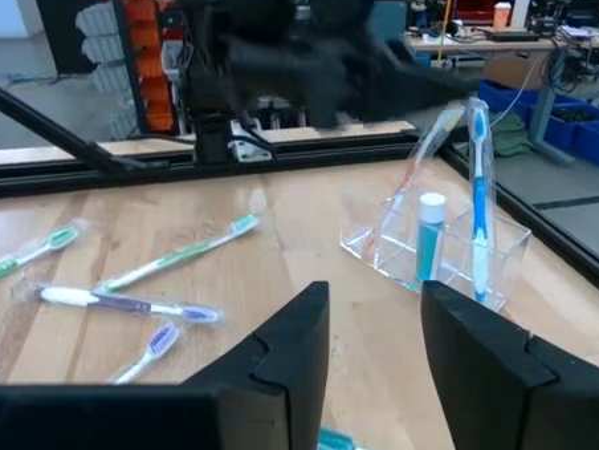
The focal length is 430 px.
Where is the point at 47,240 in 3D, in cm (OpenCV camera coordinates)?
(-28.0, 1.8, 49.7)

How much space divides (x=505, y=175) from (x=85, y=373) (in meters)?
2.718

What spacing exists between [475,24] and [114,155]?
2.626 metres

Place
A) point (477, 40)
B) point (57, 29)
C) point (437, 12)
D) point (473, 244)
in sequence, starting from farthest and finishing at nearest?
1. point (57, 29)
2. point (437, 12)
3. point (477, 40)
4. point (473, 244)

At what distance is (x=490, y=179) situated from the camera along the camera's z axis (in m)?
0.386

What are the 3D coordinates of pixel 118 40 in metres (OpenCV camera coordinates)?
(-0.970, -0.992, 2.370)

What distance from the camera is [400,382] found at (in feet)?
1.073

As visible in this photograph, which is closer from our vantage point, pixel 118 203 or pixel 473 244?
pixel 473 244

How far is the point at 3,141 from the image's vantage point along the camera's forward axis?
9.752ft

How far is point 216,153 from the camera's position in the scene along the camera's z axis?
0.632 m

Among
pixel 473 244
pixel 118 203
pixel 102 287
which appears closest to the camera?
pixel 473 244

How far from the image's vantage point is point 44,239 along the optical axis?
50.7cm

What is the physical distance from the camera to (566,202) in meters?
2.274

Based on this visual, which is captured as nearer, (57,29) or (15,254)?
(15,254)

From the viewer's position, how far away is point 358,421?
0.302 metres

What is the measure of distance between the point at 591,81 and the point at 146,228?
4.083m

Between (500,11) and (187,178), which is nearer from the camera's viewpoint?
(187,178)

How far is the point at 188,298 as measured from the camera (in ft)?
1.375

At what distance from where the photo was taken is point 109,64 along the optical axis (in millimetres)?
2450

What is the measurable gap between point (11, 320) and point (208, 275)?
0.173 m

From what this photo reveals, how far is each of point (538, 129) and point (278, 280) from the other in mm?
3006

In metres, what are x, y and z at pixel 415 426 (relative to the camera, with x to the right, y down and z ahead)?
(0.082, 0.142, 0.296)

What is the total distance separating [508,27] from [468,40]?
545 mm
